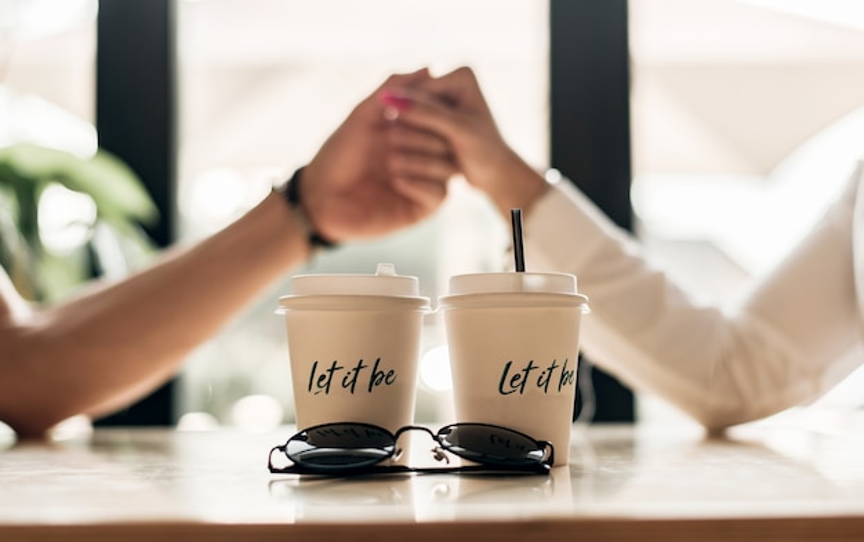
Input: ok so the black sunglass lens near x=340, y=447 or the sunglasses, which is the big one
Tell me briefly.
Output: It'd be the sunglasses.
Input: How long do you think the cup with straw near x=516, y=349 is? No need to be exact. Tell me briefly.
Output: It's 136 millimetres long.
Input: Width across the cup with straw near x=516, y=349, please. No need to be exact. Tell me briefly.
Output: 68 millimetres
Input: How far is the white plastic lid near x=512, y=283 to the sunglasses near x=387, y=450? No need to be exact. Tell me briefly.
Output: The distance is about 111 millimetres.
